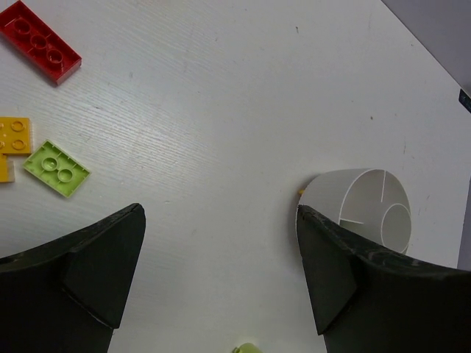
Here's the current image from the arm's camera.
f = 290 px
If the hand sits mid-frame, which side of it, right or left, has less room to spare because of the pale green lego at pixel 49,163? left
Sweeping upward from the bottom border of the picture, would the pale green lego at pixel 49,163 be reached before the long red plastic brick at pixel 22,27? yes
